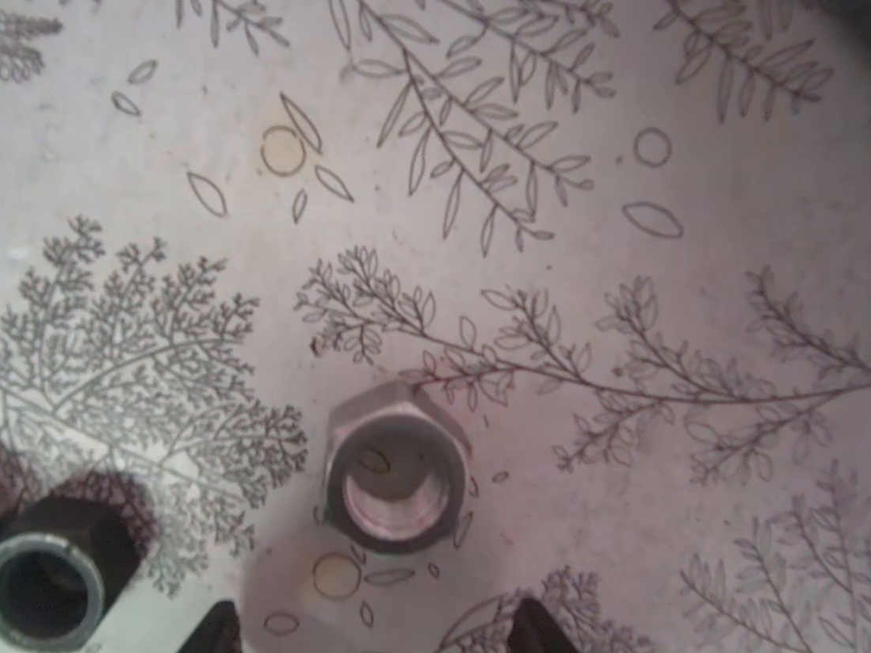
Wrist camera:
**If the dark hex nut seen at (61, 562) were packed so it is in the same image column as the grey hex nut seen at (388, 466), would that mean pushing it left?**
No.

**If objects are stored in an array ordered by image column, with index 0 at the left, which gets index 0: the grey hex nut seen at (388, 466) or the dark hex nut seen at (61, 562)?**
The dark hex nut.

